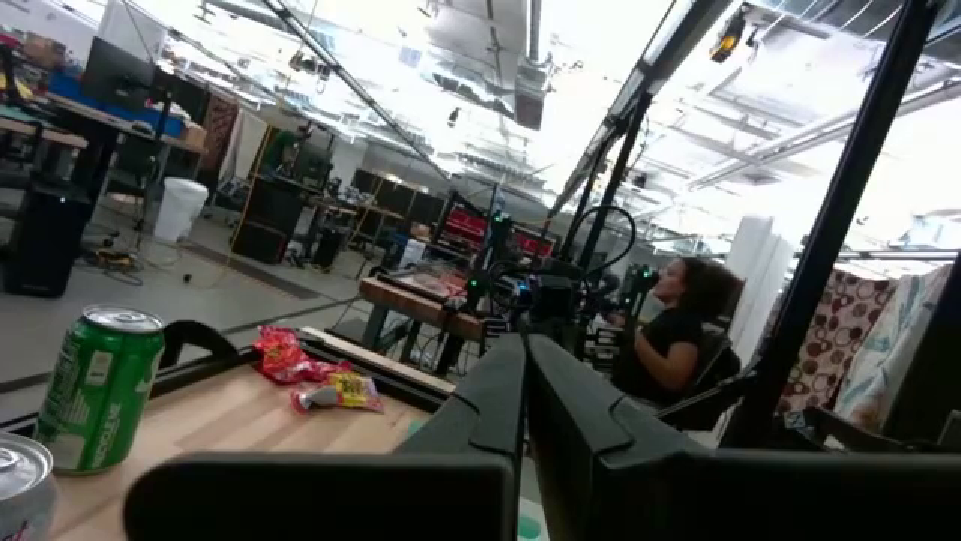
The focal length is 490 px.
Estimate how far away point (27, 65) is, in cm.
324.9
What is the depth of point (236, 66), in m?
5.376
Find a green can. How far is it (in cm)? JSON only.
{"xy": [101, 382], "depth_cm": 36.0}
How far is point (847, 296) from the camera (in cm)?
315.9
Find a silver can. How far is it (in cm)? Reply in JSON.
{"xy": [27, 490], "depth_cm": 19.6}
